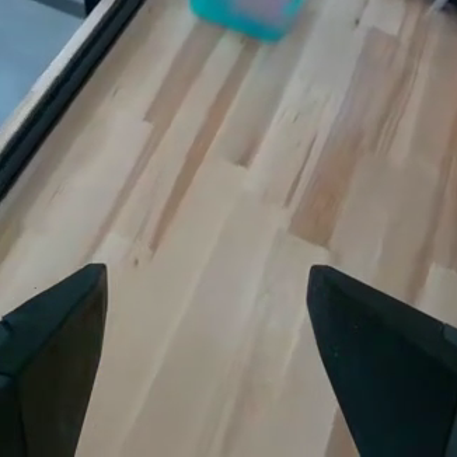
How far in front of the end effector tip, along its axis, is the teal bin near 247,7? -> about 41.9 centimetres
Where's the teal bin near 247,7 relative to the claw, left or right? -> right
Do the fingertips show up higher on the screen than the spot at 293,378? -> yes
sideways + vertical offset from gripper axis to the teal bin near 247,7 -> right 6.5 centimetres, then up 9.2 centimetres
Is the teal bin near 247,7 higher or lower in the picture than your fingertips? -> higher
